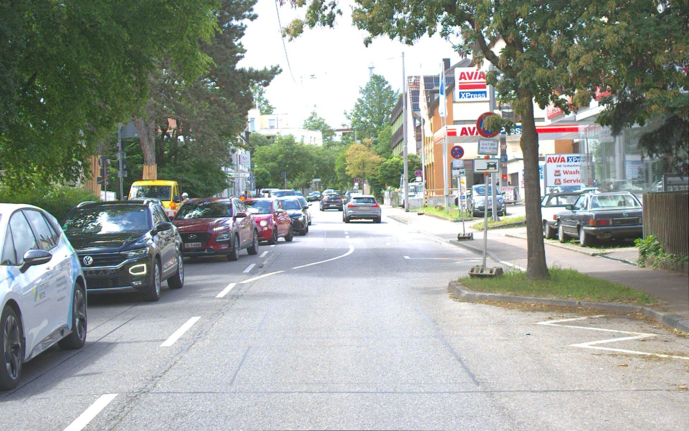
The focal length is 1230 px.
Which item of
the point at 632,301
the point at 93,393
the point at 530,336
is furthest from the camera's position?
the point at 632,301

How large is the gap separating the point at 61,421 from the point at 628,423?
3.77m

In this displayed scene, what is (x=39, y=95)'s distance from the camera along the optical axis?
112 ft

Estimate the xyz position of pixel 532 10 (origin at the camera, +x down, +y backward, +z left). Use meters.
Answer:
(-2.68, -16.57, -2.56)

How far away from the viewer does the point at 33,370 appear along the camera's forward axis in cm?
1076

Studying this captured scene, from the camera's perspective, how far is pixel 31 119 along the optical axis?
113 feet

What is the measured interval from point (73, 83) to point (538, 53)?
66.0 ft

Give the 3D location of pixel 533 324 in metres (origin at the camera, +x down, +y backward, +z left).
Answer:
(1.31, -14.22, -2.22)

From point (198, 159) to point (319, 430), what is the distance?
226 feet

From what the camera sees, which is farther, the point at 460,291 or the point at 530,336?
the point at 460,291

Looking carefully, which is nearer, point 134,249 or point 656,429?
point 656,429

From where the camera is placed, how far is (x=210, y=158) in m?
77.2

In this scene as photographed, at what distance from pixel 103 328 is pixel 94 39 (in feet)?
60.3

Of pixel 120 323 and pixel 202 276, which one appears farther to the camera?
pixel 202 276

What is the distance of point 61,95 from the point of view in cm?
3362

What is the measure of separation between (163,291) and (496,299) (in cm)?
506

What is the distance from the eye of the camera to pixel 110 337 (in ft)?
43.8

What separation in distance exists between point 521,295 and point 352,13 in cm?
616

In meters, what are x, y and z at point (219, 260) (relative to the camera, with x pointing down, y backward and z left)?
(1.14, -28.73, 2.86)

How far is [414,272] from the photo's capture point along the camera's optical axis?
2392 centimetres

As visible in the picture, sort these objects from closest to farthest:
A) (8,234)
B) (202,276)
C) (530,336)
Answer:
1. (8,234)
2. (530,336)
3. (202,276)

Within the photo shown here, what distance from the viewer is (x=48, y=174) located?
41.0 m

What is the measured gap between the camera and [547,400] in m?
9.01
